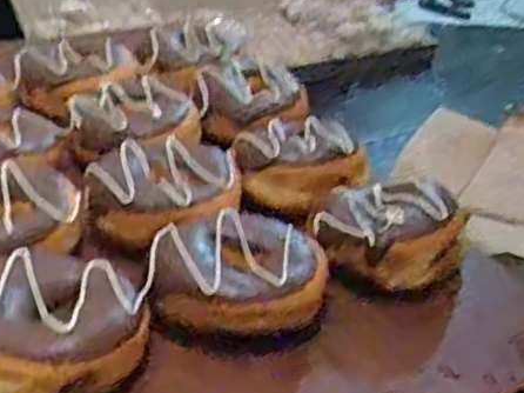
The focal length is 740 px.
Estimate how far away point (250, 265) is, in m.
0.399
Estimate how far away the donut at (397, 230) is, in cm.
46.3
